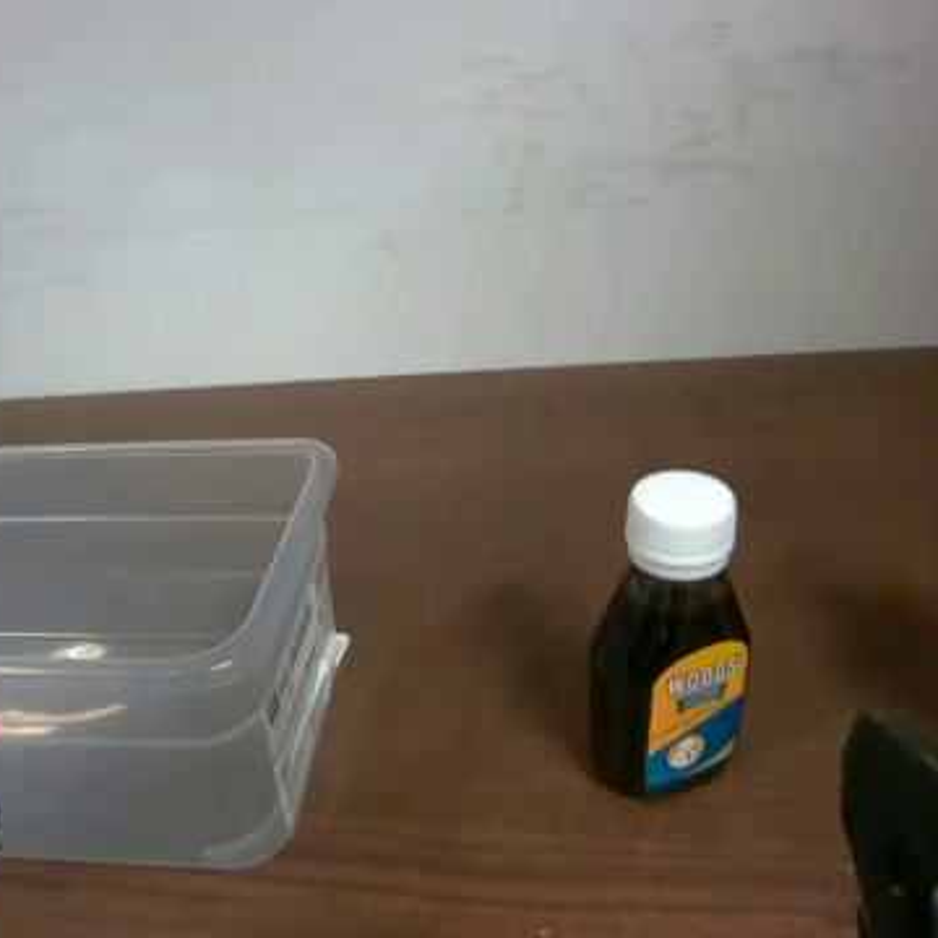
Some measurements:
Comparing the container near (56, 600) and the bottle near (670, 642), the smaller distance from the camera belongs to the bottle.
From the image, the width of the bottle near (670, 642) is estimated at 46 mm.
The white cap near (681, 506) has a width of 29 mm.
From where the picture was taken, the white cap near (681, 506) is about 243 mm away.
